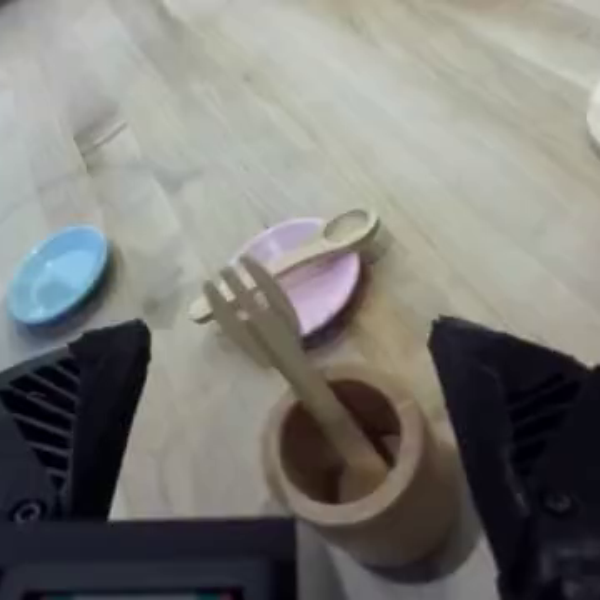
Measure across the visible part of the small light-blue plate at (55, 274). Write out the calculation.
Actual size ~ 7.9 cm
Edges: (15, 321), (104, 233)
Size in the image = sqrt((104 - 15)**2 + (321 - 233)**2) = 125 px
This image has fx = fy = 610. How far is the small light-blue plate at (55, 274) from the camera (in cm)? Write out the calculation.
Depth = focal length * actual size / size in the image = 610 * 7.9 / 125 = 38.6 cm
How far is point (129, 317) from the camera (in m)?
0.365
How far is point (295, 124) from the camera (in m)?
0.410
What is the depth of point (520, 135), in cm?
32.4
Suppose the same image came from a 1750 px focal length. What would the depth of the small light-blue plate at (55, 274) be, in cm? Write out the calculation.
Depth = focal length * actual size / size in the image = 1750 * 7.9 / 125 = 110.6 cm
